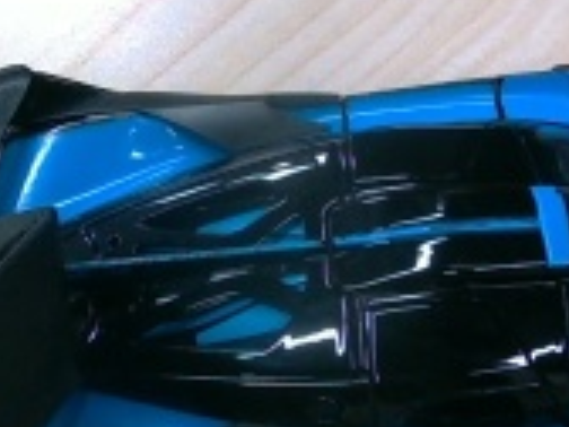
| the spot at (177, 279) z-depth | 3.5 inches |
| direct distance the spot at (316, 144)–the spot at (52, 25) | 3.5 inches |
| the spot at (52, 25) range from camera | 6.3 inches |
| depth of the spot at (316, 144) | 3.7 inches |
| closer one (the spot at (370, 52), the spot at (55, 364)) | The spot at (55, 364) |
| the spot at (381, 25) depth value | 6.0 inches |
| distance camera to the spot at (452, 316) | 3.6 inches |
